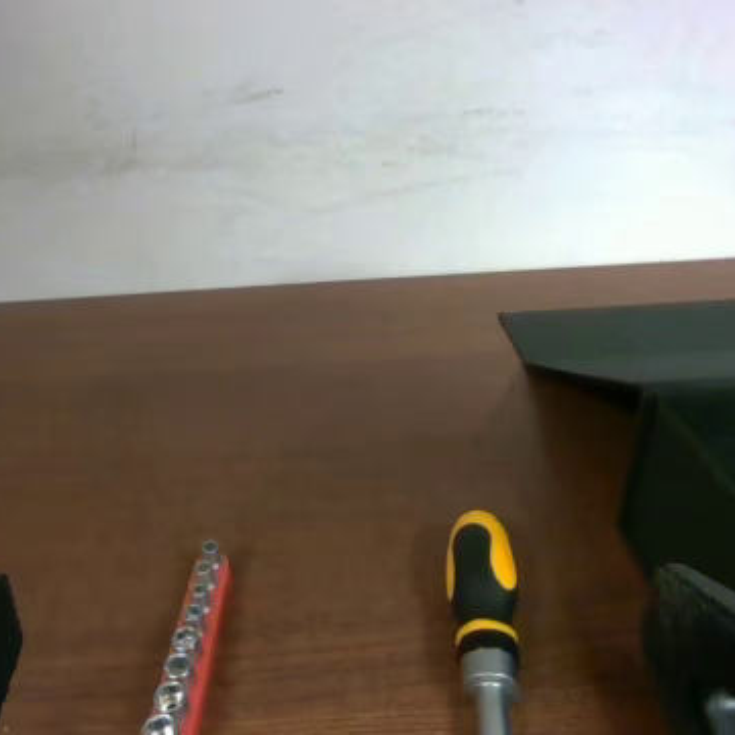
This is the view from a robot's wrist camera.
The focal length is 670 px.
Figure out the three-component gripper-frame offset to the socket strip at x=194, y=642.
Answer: left: 2.2 inches, down: 5.7 inches, forward: 4.7 inches
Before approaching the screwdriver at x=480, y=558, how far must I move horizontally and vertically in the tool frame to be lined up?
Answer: right: 2.5 inches, down: 5.1 inches
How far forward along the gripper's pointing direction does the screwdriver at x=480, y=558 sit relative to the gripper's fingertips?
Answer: 6.0 inches
